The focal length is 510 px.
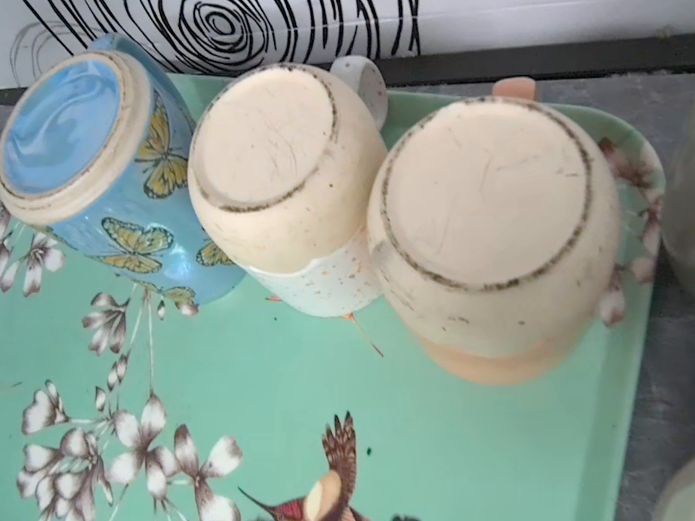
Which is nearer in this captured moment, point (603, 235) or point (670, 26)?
point (603, 235)

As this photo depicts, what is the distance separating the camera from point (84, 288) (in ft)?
1.11

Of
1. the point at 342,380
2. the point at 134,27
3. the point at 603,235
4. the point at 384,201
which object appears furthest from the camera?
the point at 134,27

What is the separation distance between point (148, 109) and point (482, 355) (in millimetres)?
164

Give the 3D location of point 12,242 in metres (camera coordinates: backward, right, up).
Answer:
(-0.378, -0.256, 0.013)

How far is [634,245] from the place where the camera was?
23.0 cm

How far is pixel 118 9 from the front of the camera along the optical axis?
1.251 ft

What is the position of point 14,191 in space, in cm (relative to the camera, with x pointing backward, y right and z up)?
(-21.3, -14.3, 2.8)

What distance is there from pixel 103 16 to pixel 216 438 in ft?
1.04

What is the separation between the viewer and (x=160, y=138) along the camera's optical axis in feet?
0.71

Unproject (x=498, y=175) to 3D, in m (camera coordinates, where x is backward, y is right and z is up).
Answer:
(-0.168, 0.049, 0.026)

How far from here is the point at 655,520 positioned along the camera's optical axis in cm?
18.2

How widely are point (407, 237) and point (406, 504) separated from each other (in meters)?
0.12

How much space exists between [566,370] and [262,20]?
289mm

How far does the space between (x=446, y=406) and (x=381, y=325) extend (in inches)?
1.94

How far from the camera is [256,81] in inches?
8.59

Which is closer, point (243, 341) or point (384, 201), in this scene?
point (384, 201)

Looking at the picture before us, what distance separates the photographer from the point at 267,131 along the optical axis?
0.679 feet

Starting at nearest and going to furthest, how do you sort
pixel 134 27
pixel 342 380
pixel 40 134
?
pixel 40 134
pixel 342 380
pixel 134 27

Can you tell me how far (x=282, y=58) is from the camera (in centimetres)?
38.2

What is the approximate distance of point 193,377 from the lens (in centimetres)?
28.7

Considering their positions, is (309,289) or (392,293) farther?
(309,289)

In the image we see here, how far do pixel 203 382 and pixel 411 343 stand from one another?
0.12m
